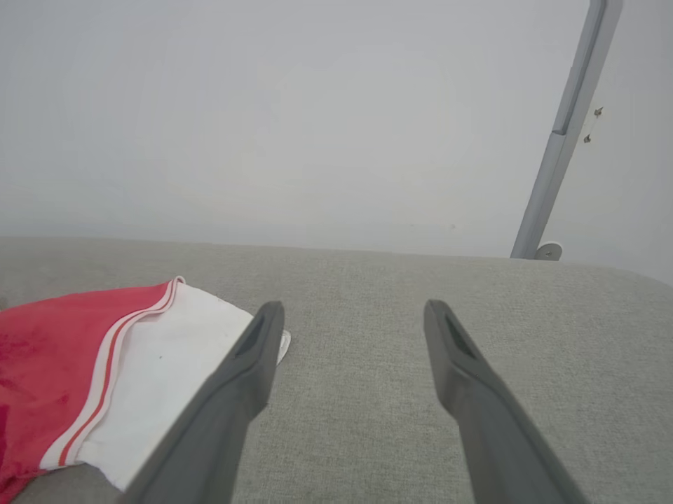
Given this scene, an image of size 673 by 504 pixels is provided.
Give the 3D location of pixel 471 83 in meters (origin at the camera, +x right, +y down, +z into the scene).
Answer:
(0.173, -0.217, 0.438)

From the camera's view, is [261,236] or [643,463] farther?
[261,236]

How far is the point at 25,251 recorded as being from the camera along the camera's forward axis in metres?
0.42

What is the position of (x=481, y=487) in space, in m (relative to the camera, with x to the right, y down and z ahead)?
(0.028, 0.045, 0.065)

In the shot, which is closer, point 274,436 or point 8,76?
point 274,436

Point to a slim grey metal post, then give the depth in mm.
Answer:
[565,132], 505 mm

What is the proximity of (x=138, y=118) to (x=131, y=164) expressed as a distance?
3.07 inches

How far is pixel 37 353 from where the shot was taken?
9.51 inches

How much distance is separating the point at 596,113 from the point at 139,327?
24.65 inches

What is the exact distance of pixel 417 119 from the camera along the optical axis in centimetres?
47.0

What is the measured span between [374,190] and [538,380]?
0.35 meters

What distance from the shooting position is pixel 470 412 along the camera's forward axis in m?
0.07

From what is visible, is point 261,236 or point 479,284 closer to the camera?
point 479,284

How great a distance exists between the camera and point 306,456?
0.21m

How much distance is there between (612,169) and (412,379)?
1.699ft

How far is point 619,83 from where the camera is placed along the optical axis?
18.00 inches

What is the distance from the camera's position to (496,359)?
26.8 centimetres

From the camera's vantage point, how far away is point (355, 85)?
1.482 feet
